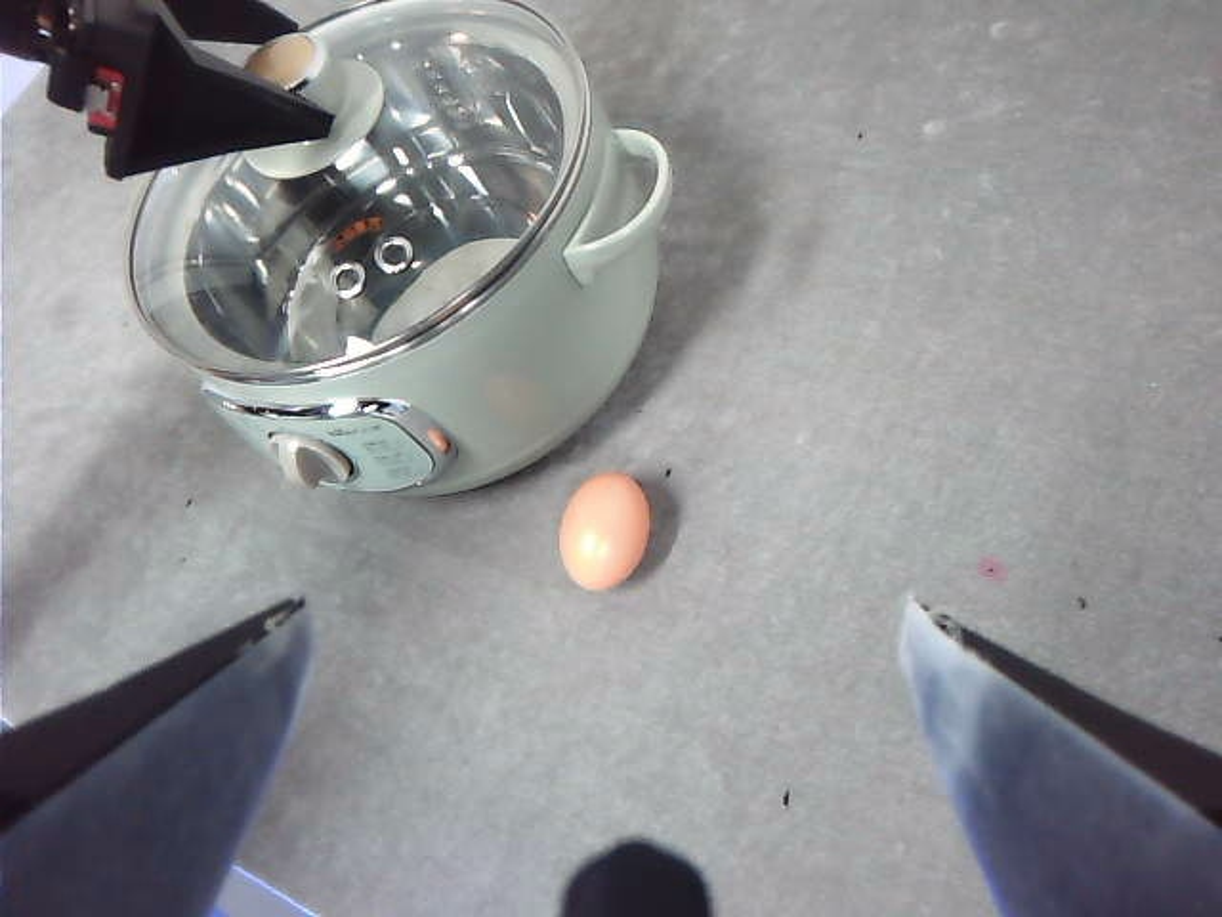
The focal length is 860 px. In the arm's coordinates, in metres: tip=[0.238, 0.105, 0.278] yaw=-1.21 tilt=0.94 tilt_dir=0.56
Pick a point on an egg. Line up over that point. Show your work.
Egg: at (606, 533)
Going straight down, the gripper lands at: (785, 846)
Offset right in the picture ≈ -0.067 m
Offset up in the picture ≈ 0.128 m
Picture right, in the arm's axes = (cos(yaw), sin(yaw)) = (cos(-1.21), sin(-1.21)) = (0.353, -0.936)
Picture up, in the arm's axes = (-sin(yaw), cos(yaw)) = (0.936, 0.353)
Move = offset right × picture right + offset up × picture up = -0.067 × (0.353, -0.936) + 0.128 × (0.936, 0.353) = (0.096, 0.108) m
Goal = tip + move = (0.238, 0.105) + (0.096, 0.108) = (0.334, 0.213) m
Distance to move = √(0.096² + 0.108²) = 0.144 m
Lined up already (within 0.02 m)? 0.144 ≥ 0.02, so no
